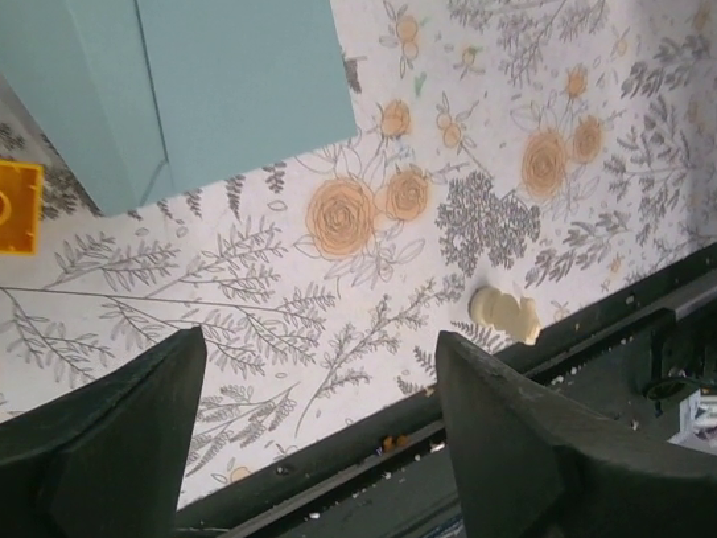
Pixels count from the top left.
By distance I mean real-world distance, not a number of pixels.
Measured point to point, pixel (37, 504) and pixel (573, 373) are 40.1 cm apart.
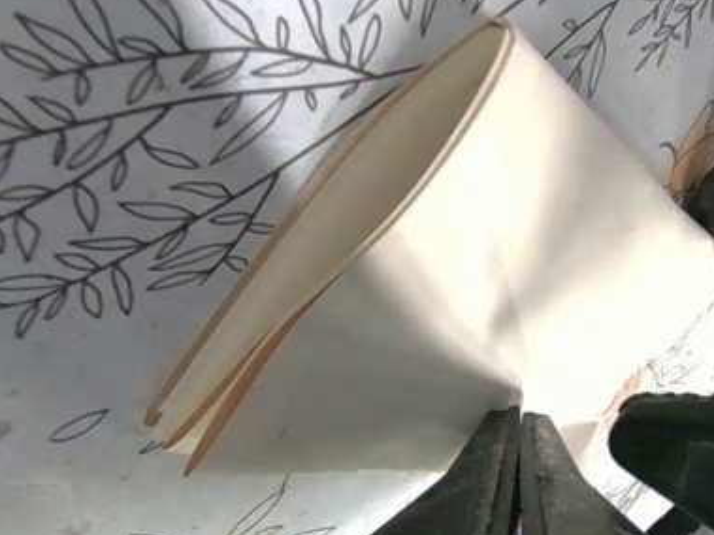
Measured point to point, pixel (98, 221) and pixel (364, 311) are 3.6 cm apart.
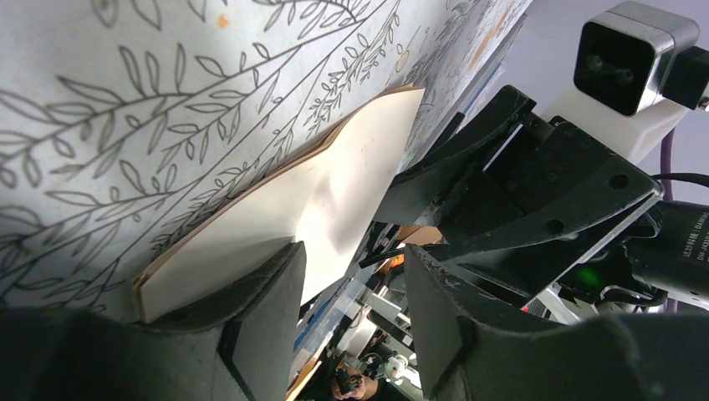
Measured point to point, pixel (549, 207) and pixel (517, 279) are 4.3 cm apart.
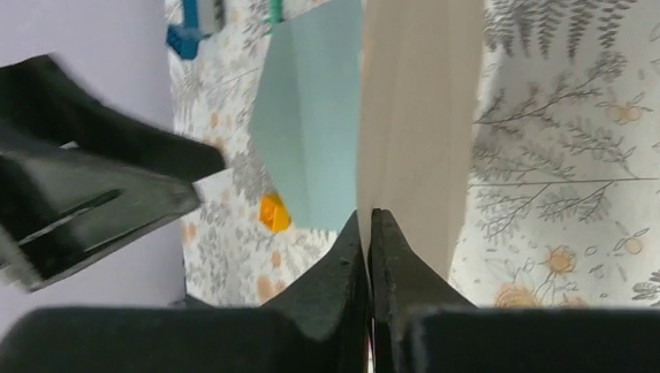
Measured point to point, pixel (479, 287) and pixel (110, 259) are 68.2 cm apart.
